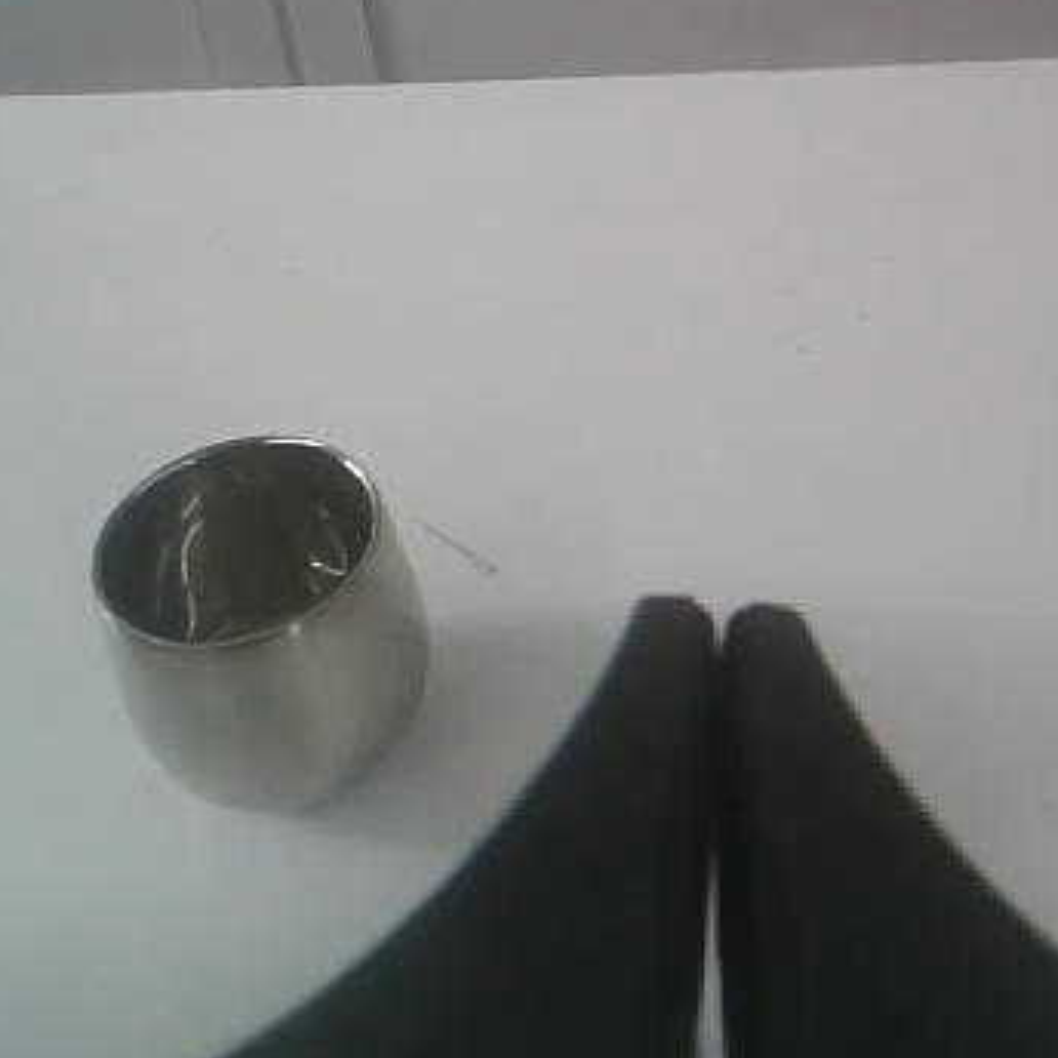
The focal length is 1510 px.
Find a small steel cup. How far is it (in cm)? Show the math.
Position in the image: (253, 582)
Edges: (206, 449), (322, 799)
Apparent size = sqrt((322 - 206)^2 + (799 - 449)^2) = 369 px
True size ≈ 9.5 cm
Distance = focal length * true size / apparent size = 1510 * 9.5 / 369 = 38.9 cm
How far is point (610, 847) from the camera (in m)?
0.08
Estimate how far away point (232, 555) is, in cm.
40.5
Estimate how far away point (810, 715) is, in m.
0.10
